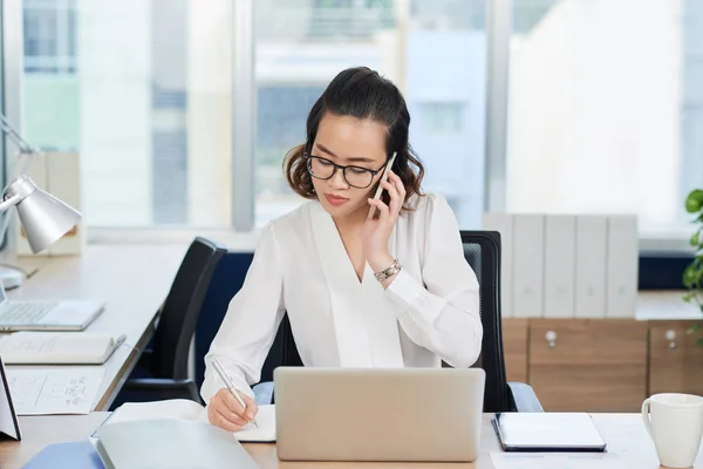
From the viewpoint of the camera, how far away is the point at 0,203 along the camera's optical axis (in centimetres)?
183

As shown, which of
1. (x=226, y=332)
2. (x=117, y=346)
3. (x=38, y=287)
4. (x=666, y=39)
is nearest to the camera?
(x=226, y=332)

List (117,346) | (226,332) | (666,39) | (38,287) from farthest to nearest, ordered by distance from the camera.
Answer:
(666,39) > (38,287) > (117,346) > (226,332)

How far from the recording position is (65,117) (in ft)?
13.4

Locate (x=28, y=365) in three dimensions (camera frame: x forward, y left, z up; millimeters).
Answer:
(2160, 679, -275)

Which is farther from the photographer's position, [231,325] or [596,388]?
[596,388]

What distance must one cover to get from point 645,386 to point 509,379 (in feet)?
1.49

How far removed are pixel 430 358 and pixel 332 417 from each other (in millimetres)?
615

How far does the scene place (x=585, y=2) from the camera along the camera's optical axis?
3992mm

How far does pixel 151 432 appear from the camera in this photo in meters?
1.43

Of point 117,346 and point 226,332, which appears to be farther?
point 117,346

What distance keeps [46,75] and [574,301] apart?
2.21 metres

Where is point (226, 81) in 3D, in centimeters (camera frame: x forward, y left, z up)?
(406, 49, 60)

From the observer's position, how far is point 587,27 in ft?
13.1

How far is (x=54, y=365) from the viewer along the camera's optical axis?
2.17 meters

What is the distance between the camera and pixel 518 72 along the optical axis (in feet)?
13.2

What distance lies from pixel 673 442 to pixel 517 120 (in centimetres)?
270

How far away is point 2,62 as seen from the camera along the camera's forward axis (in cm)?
404

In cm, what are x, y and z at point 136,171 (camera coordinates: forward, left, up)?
(408, 85, 25)

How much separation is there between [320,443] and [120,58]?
2.91 metres

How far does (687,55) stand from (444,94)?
3.15ft

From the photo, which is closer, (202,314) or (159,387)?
(159,387)

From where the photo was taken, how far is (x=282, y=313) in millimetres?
2055
